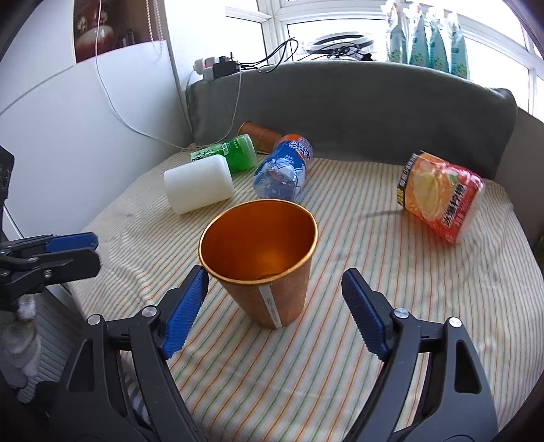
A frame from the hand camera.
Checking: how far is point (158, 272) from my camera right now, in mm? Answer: 215 millimetres
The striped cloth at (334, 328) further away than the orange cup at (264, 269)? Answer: No
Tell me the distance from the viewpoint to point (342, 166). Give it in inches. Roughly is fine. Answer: 14 inches
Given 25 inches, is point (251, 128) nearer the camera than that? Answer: Yes
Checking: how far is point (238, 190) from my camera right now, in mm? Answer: 332 millimetres
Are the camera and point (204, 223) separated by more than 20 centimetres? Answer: Yes
